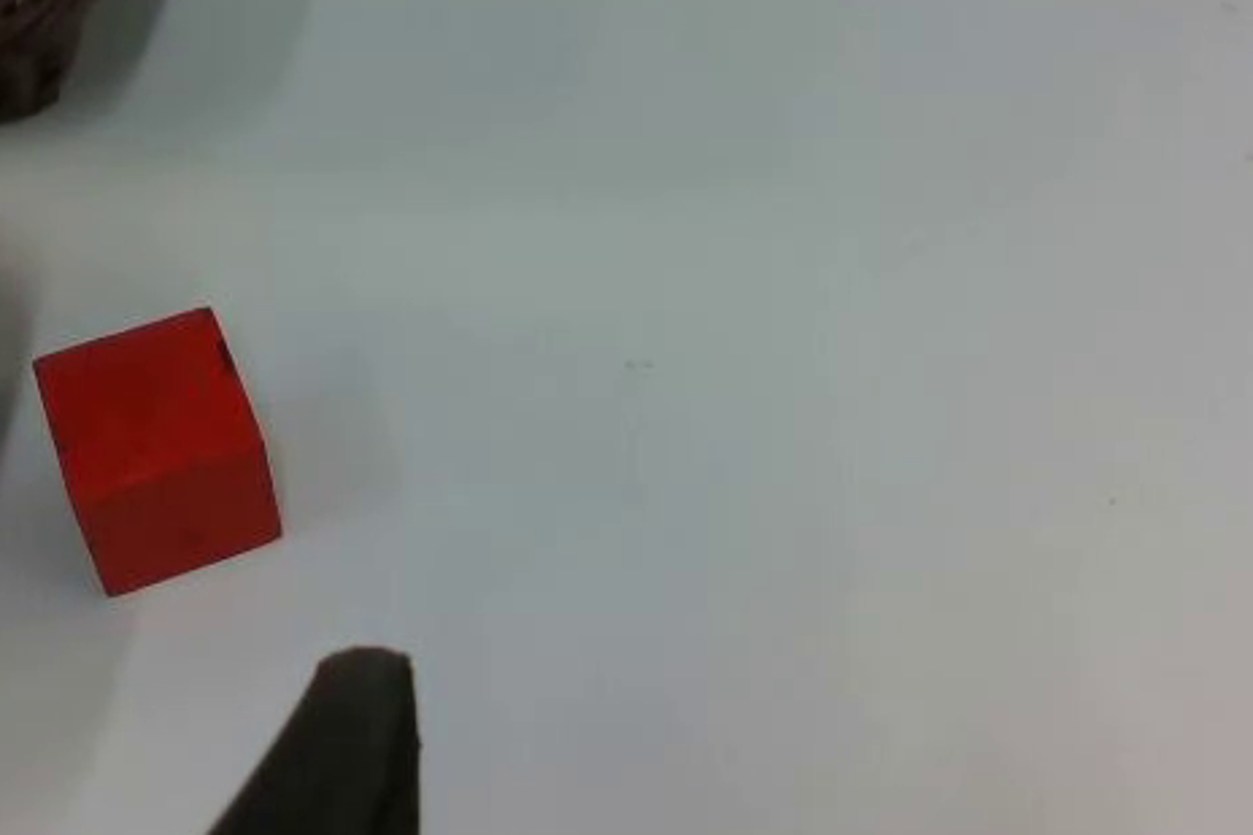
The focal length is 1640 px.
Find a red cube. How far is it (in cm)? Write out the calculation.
Location: (160, 449)
Endpoints: (121, 333), (200, 569)
Apparent span = √((200 − 121)² + (569 − 333)²) = 249 px
Actual span ≈ 6.7 cm
Depth = focal length × actual span / apparent span = 1640 × 6.7 / 249 = 44.1 cm
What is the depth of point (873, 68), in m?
0.563
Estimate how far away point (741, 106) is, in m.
0.554
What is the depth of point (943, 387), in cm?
47.6
